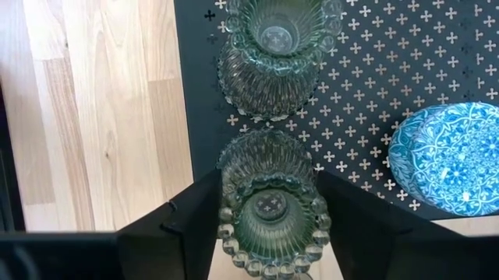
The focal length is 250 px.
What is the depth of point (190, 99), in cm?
17.2
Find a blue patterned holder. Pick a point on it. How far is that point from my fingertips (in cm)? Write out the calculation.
Where the fingertips would meet: at (273, 183), depth ~ 10.9 cm
Blue patterned holder: at (447, 159), depth ~ 13.3 cm
Forward = object depth - fingertip depth = 13.3 - 10.9 = 2.4 cm
Right of the fingertips ~ 9.5 cm
Down from the fingertips ~ -0.9 cm
Total distance = sqrt(forward**2 + right**2 + down**2) = sqrt(2.4**2 + 9.5**2 + (-0.9)**2) = 9.8 cm
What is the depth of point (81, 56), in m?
0.310
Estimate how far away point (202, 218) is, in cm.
7.3
